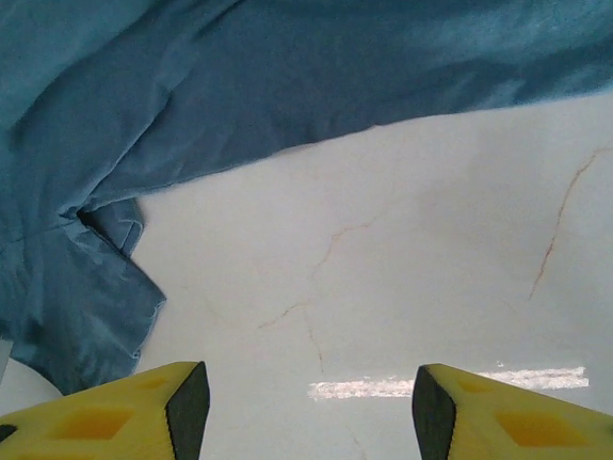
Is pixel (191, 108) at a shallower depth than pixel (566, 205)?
nope

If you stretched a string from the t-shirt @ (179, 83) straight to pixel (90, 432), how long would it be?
9.1 inches

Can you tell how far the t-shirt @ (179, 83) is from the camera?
10.2 inches

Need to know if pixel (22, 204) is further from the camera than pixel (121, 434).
yep

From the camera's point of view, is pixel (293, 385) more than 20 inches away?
nope

